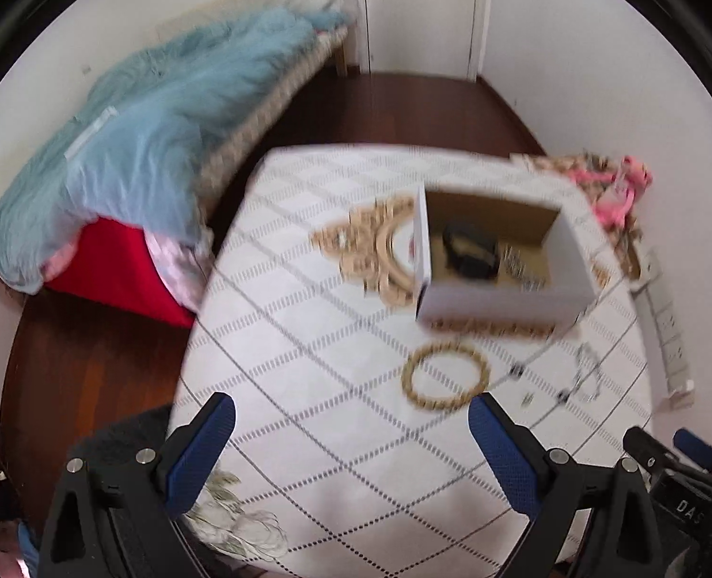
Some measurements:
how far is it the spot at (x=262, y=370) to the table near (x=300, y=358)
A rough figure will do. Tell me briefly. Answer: approx 4 cm
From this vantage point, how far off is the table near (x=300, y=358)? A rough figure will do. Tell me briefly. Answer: Depth: 27 cm.
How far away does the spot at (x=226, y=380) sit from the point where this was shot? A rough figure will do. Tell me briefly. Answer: Around 26 cm.
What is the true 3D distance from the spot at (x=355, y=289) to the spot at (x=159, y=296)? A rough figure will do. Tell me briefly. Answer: Looks like 43 cm.
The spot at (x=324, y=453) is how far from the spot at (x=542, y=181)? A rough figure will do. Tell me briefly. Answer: 51 cm or so.
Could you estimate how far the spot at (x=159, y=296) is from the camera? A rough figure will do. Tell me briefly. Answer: 48 cm or so.
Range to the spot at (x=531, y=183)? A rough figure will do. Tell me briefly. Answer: Maybe 39 cm.
